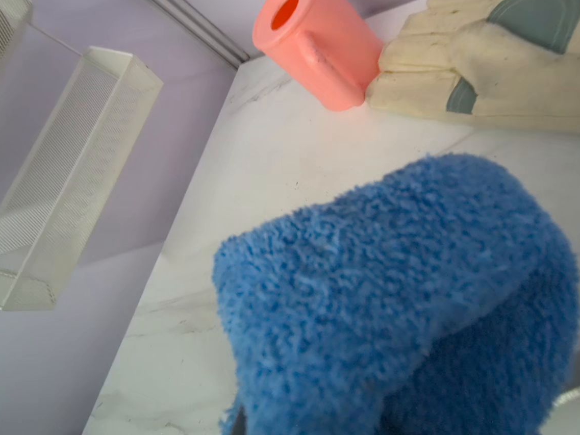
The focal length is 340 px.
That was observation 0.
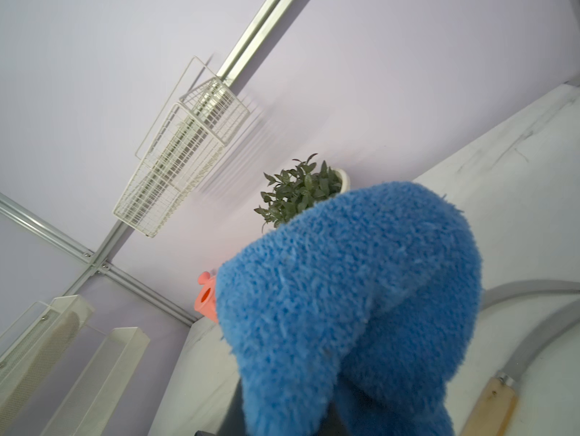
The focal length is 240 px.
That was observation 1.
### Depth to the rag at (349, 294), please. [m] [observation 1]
0.060

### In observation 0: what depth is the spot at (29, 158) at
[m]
0.500

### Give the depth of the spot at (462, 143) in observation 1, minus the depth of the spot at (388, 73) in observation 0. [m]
0.145

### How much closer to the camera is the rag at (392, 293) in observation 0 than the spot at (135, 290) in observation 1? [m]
0.777

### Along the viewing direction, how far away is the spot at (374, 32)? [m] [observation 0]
0.390

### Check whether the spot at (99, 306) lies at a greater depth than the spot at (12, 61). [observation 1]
Yes

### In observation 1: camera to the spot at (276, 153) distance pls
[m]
0.527

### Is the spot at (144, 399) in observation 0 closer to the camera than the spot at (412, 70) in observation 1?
No

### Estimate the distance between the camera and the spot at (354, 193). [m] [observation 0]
0.076

